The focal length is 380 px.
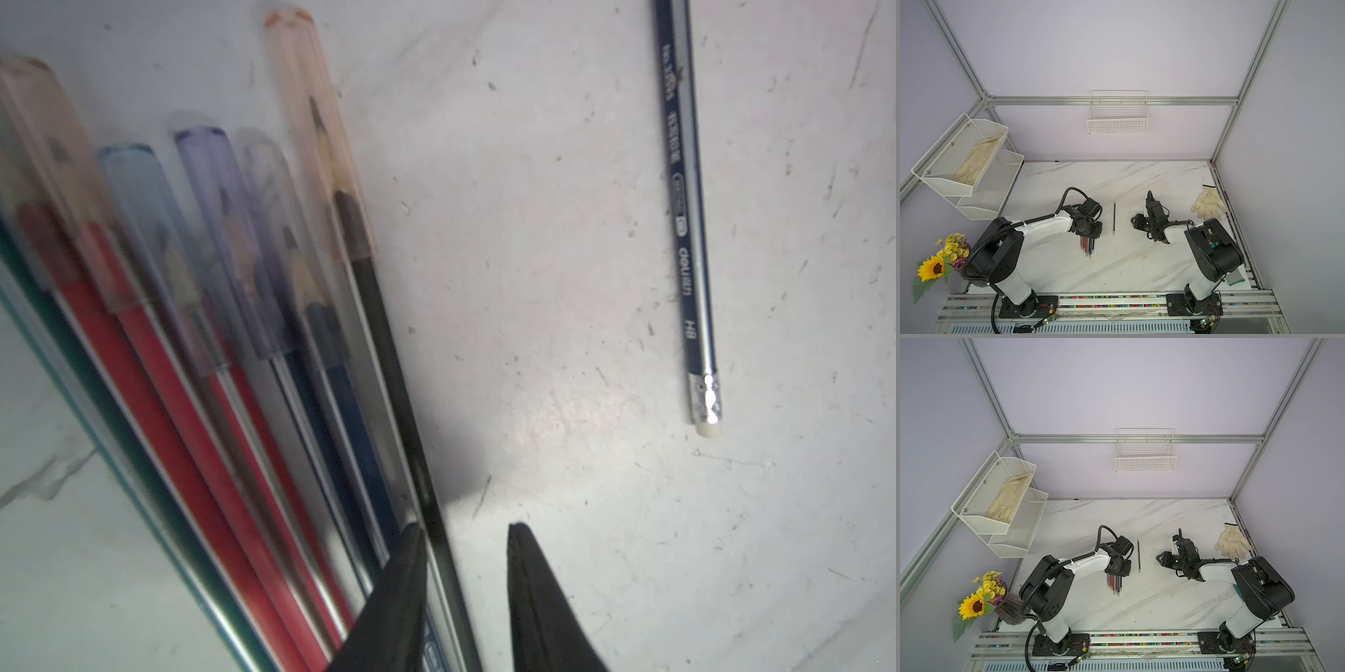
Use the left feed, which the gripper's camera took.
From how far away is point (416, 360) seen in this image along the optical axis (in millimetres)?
102

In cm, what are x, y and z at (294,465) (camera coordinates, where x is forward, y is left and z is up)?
(10.5, 4.1, -3.3)

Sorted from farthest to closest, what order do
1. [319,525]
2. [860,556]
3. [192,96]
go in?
1. [860,556]
2. [319,525]
3. [192,96]

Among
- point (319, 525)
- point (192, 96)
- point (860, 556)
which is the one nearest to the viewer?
point (192, 96)

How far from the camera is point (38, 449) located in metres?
0.099

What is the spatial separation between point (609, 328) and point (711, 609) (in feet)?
0.359

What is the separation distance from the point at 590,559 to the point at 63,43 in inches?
7.11

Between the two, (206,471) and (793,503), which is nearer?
(206,471)

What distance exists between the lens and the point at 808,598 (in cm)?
13.5

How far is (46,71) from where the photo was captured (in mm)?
83

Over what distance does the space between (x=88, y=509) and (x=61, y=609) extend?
30mm

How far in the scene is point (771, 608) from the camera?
5.27 inches

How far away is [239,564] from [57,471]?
0.049 metres

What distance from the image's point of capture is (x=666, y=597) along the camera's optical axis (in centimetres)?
12.8

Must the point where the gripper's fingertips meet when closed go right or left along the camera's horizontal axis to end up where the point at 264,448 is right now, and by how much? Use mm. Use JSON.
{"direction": "left", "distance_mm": 54}

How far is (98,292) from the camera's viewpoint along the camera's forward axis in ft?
0.296

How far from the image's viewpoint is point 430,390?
0.104m

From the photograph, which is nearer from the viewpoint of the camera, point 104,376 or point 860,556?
point 104,376

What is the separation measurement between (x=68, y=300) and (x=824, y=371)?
0.687 ft

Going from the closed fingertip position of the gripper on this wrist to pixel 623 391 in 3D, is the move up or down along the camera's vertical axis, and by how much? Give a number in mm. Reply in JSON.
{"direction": "up", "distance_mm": 34}

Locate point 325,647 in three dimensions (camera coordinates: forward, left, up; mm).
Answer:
(115, 35, -86)

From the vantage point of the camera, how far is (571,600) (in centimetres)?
12.4

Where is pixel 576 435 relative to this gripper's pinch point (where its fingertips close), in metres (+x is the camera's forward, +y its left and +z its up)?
(0.015, -0.032, 0.021)

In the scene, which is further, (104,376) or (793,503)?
(793,503)

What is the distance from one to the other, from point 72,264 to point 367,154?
0.069m

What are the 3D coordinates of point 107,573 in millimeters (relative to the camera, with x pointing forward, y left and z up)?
(107, 90, -59)

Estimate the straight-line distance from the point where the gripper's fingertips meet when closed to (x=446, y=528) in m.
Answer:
0.020
